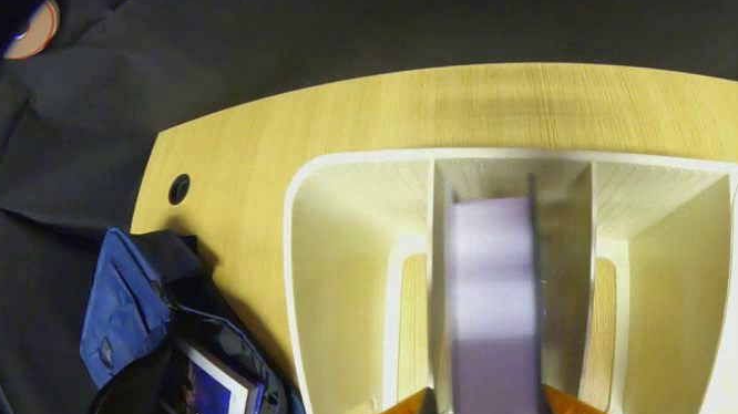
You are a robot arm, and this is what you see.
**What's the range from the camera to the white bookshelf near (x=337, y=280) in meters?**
0.256 meters

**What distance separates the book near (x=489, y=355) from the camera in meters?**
0.123 meters

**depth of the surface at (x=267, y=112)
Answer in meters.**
0.504 meters

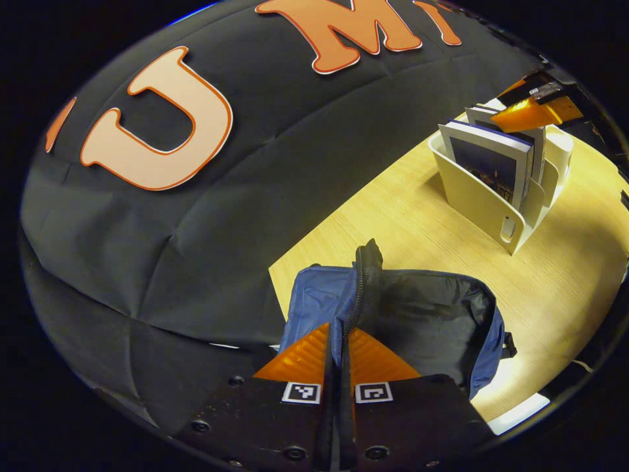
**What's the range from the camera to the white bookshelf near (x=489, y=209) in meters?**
0.282 meters

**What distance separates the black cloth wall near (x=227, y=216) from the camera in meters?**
0.505 meters

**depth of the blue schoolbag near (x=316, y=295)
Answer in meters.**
0.406 meters

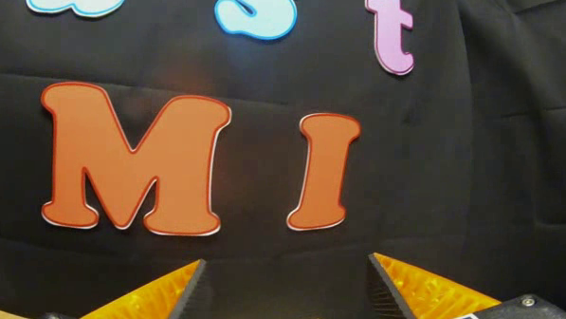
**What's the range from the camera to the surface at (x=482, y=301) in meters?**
0.085 meters

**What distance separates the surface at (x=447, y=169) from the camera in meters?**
0.880 meters

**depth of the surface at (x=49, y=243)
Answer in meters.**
0.459 meters

